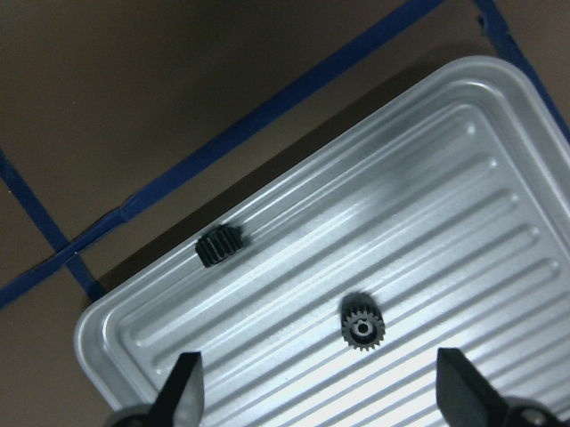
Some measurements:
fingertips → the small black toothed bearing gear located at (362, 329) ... 5.8 cm
